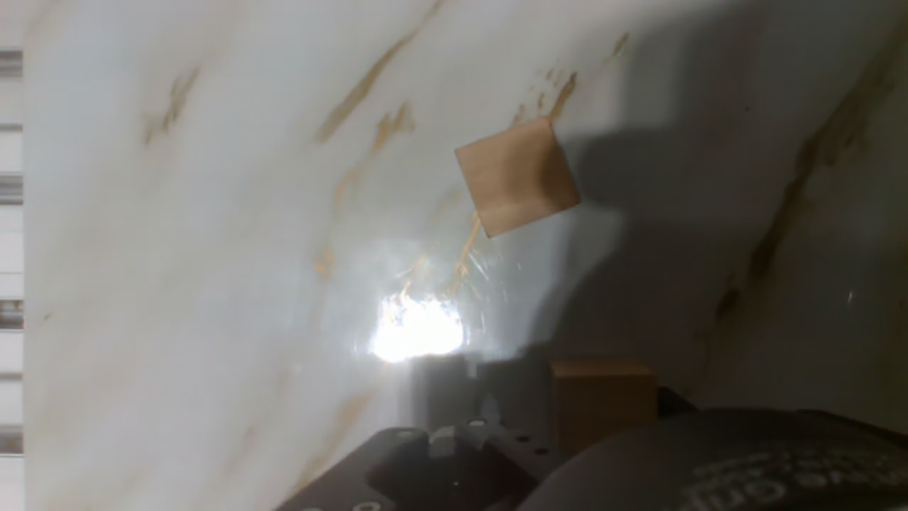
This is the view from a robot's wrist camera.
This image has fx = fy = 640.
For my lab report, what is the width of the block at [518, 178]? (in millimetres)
29
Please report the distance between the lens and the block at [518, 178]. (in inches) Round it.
8
